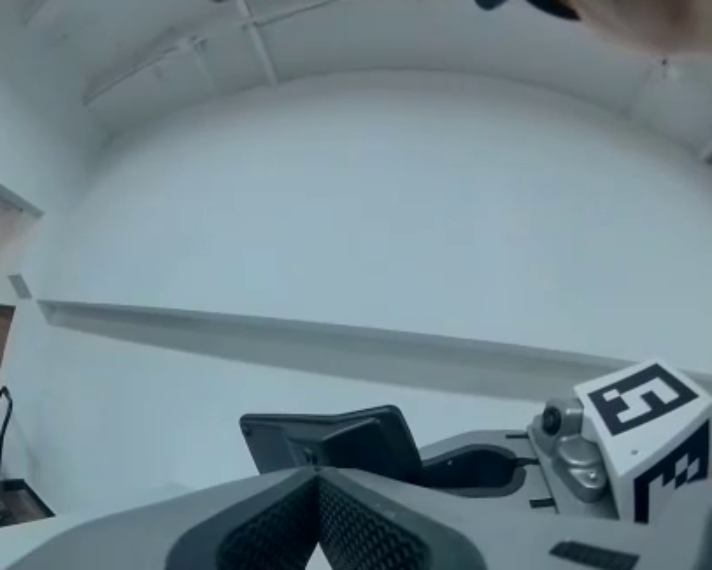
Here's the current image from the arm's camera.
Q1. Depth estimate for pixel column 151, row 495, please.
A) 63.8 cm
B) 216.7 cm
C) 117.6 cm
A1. A) 63.8 cm

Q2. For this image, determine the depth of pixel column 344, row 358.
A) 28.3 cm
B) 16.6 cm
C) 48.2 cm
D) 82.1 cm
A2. D) 82.1 cm

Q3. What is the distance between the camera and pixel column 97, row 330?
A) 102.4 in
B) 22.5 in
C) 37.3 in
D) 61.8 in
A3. C) 37.3 in

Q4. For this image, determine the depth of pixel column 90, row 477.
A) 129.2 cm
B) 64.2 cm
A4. B) 64.2 cm

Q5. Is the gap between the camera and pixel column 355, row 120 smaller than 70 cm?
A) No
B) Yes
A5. A) No

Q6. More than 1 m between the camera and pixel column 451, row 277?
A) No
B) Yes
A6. A) No

